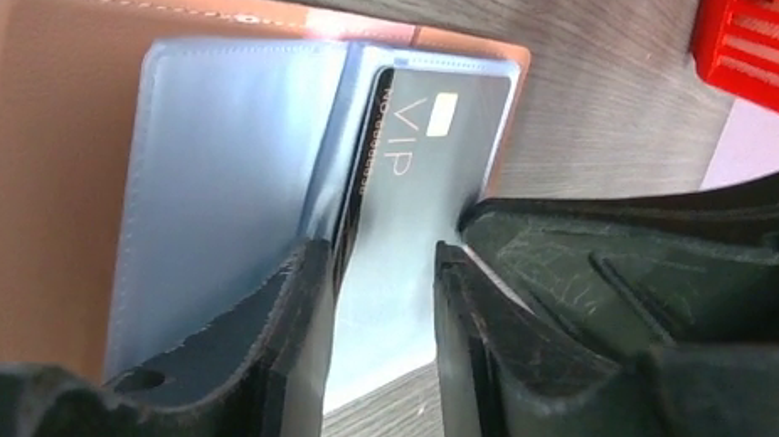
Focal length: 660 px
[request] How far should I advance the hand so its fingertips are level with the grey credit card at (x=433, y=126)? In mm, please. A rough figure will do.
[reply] 34 millimeters from the fingertips.
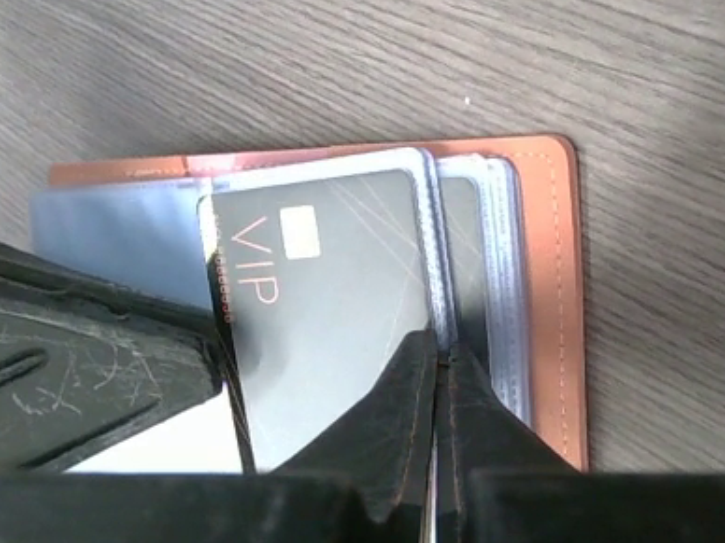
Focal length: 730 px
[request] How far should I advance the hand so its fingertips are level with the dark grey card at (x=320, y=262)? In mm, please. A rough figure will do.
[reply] 19 millimeters from the fingertips.
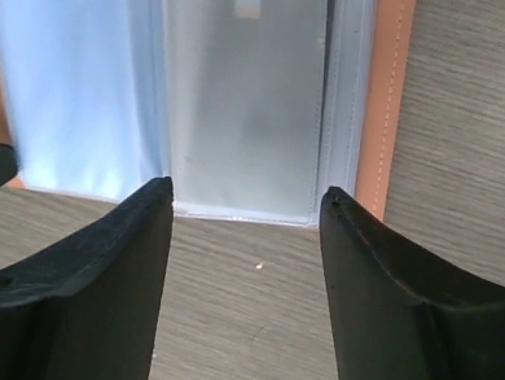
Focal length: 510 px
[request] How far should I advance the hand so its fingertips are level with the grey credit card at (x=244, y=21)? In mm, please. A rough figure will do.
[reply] 52 millimeters from the fingertips.
